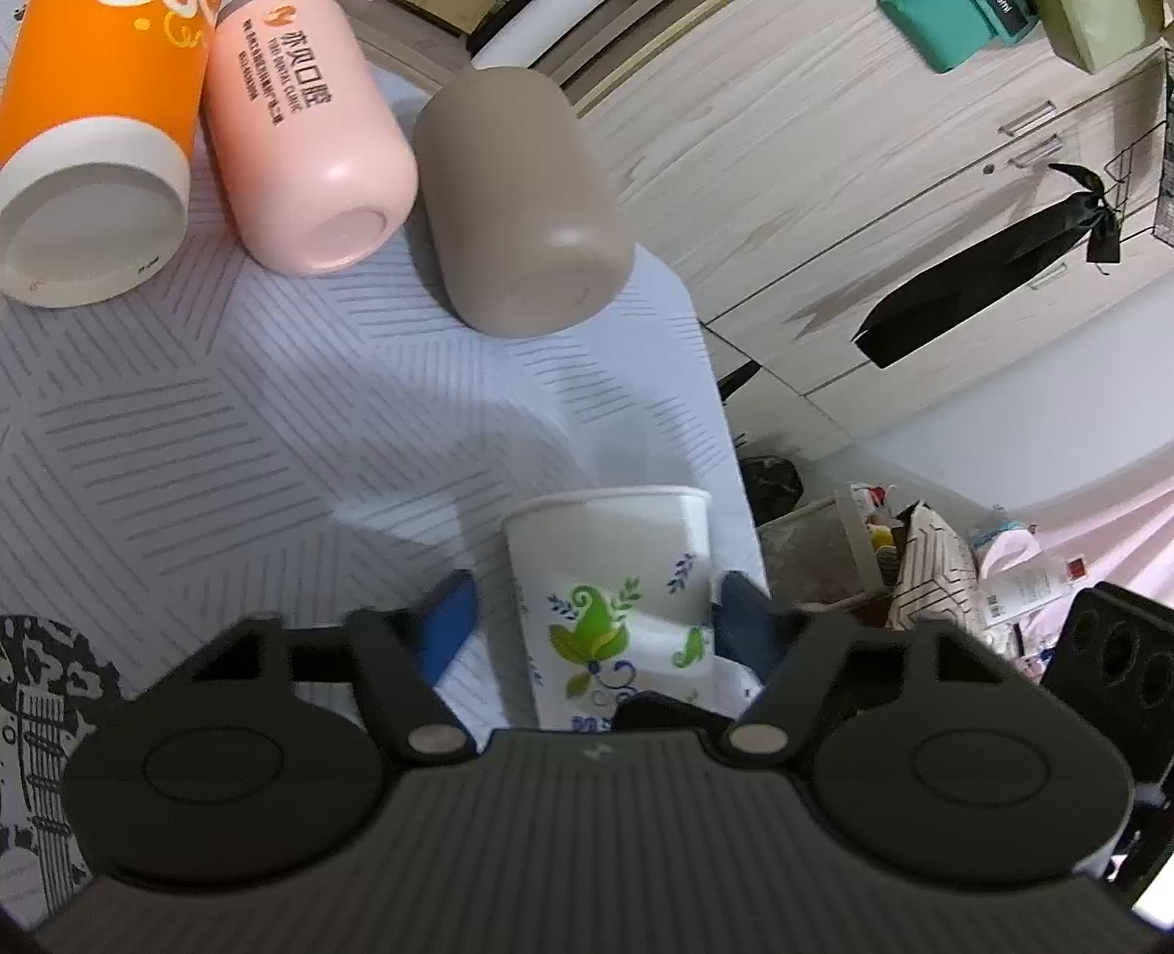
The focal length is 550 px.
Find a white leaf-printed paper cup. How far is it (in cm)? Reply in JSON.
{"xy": [609, 568], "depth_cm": 13.4}
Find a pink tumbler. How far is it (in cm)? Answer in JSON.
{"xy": [315, 160], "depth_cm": 11.8}
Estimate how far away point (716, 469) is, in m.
0.335
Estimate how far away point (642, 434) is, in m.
0.282
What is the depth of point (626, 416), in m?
0.278
